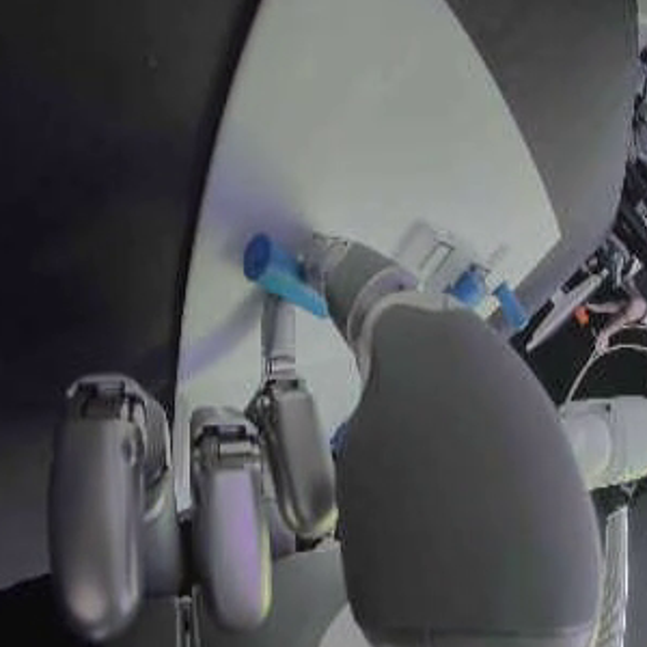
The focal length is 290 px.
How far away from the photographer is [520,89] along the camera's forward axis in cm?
11.2

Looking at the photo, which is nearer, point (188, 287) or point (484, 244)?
point (188, 287)

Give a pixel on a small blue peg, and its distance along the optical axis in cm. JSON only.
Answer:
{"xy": [277, 266], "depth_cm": 10.7}

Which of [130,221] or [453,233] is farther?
[453,233]

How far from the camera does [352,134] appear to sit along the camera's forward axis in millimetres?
96

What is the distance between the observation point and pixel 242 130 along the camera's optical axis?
7.7 cm

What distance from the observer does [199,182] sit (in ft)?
0.27

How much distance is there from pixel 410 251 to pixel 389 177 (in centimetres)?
5.0

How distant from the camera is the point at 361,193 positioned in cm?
11.7

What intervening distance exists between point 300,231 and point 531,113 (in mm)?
143

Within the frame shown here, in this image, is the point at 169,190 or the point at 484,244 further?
the point at 484,244

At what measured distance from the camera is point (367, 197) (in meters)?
0.12

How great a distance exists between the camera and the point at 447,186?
5.45 inches

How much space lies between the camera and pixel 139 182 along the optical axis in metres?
0.07

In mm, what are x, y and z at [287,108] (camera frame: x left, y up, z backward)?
(11, 51, -79)

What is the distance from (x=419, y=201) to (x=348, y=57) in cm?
7.6

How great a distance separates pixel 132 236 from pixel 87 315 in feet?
0.10

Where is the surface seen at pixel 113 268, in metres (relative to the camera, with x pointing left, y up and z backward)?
(0.070, 0.017, -0.083)
